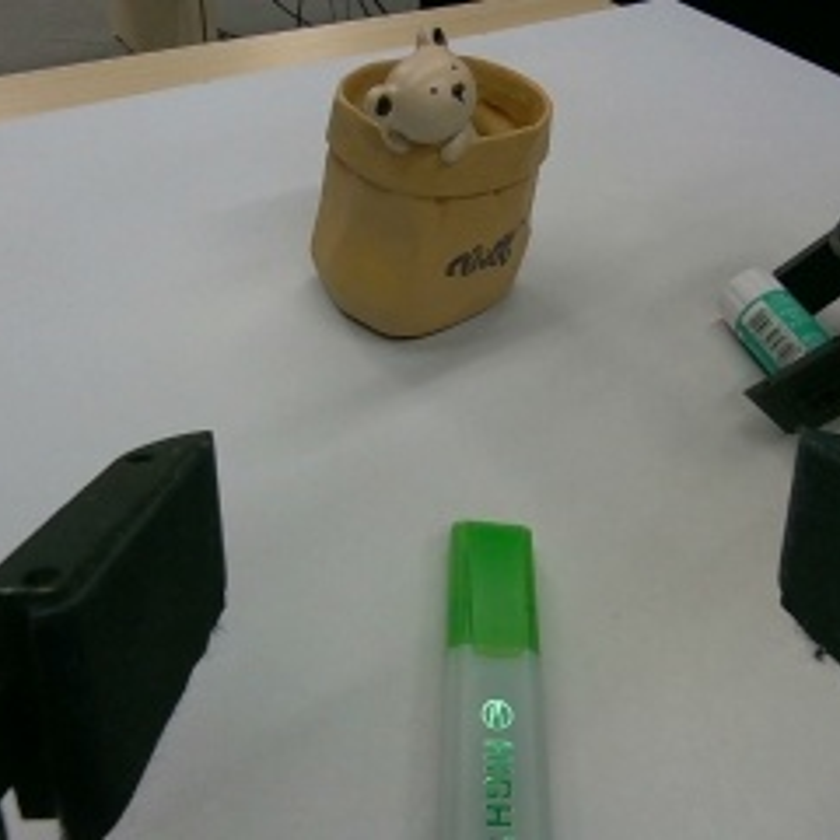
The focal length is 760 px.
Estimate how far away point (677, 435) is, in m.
0.270
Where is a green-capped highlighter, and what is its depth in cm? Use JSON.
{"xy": [491, 810], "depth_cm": 16.4}
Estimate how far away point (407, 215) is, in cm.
25.0
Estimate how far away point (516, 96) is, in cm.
28.1
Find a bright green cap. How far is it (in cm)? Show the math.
Position in the image: (491, 593)
Edge pixels: (449, 589), (533, 589)
Size in the image = 533 − 449 = 84 px
Real size ≈ 2.3 cm
Distance from the camera = focal length × real size ÷ size in the image = 760 × 2.3 ÷ 84 = 20.8 cm
